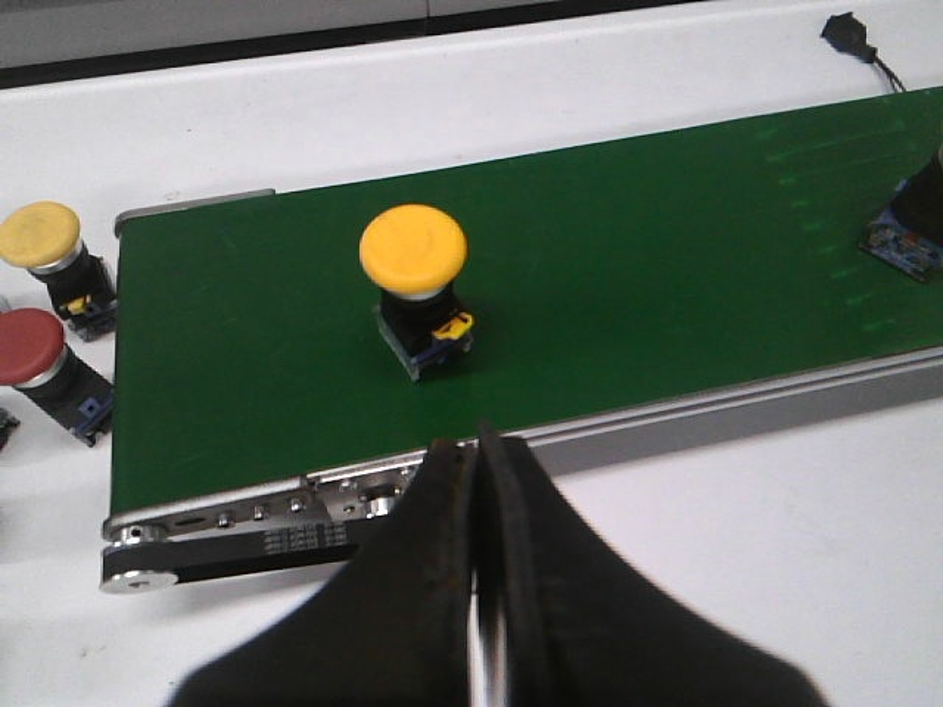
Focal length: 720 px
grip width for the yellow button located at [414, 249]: 3.8 cm
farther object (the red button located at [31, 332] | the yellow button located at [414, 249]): The red button
